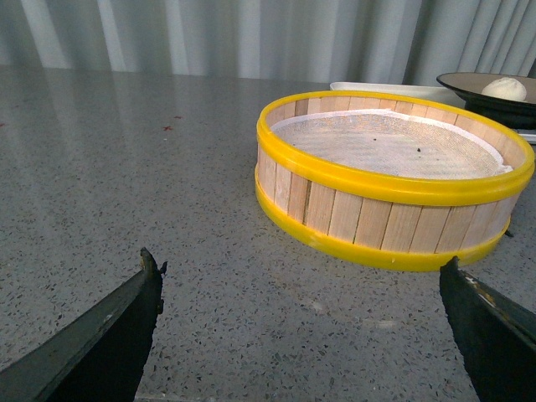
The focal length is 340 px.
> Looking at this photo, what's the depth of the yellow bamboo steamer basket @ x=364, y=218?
210 millimetres
